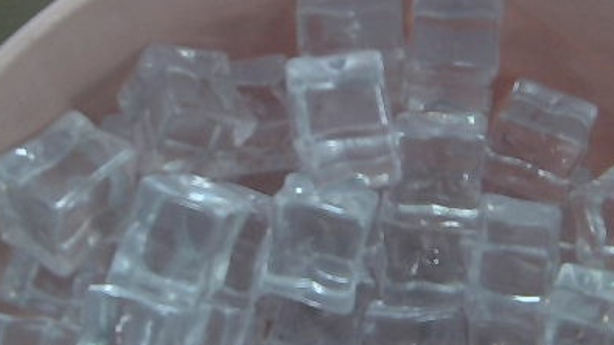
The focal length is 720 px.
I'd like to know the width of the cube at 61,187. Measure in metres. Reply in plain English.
For the cube at 61,187, the width is 0.031 metres.

